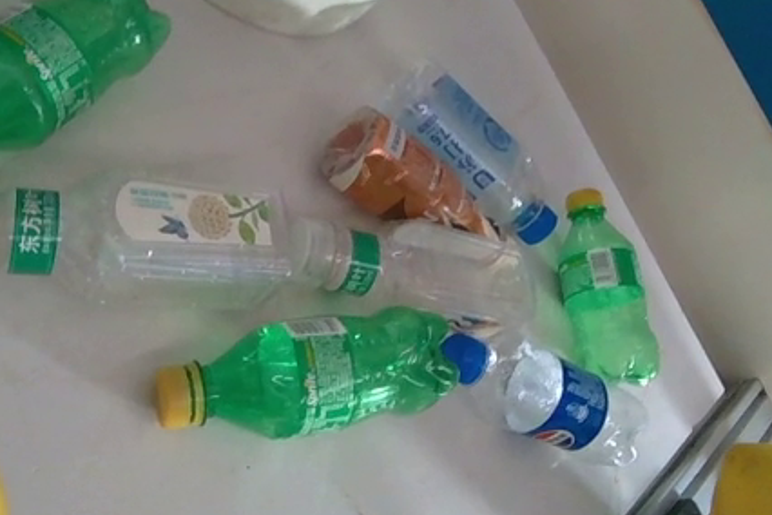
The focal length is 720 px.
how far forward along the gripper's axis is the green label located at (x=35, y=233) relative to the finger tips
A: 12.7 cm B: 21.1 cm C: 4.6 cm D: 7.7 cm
B
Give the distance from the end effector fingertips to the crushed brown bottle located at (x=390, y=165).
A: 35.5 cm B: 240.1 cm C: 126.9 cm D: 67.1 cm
A
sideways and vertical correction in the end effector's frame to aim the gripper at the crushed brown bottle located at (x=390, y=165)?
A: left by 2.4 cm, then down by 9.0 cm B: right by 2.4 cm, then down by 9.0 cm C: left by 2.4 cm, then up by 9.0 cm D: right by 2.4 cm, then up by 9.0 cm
B
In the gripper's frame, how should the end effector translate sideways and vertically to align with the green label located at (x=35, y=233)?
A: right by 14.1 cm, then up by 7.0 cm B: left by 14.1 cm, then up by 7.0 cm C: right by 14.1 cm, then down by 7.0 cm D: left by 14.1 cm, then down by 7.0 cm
D
